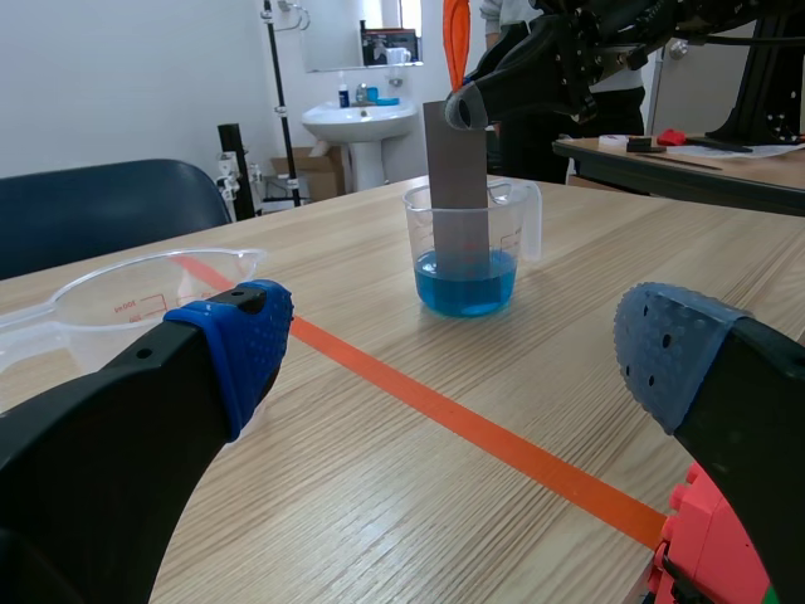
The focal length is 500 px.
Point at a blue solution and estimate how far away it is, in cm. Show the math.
Location: (476, 296)
Endpoints: (416, 283), (513, 283)
Size in the image = 513 - 416 = 97 px
Real size: about 7.3 cm
Distance = focal length * real size / size in the image = 500 * 7.3 / 97 = 37.6 cm
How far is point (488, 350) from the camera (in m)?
0.332
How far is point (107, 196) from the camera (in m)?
0.674
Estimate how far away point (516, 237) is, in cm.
35.9
